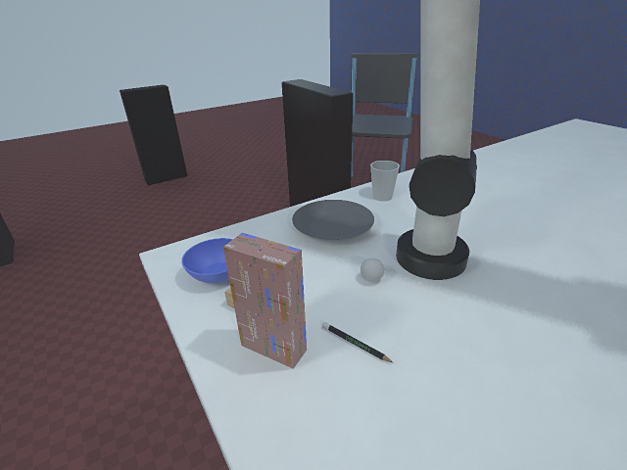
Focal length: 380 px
| the ball @ (372, 269) camera range (centimetres) | 61 |
| the pencil @ (356, 342) depth from viewpoint (centimetres) | 52 |
| range the pencil @ (356, 342) to the plate @ (333, 219) (centimetres) | 35 |
| sensor-to-bowl @ (207, 260) distance (centimetres) | 69 |
| the spot at pixel (609, 180) distance from viewpoint (centimetres) | 95 |
| farther object (the plate @ (333, 219) | the spot at pixel (36, 251)) | spot at pixel (36, 251) |
| the spot at pixel (449, 138) depth estimate (centimetres) | 54 |
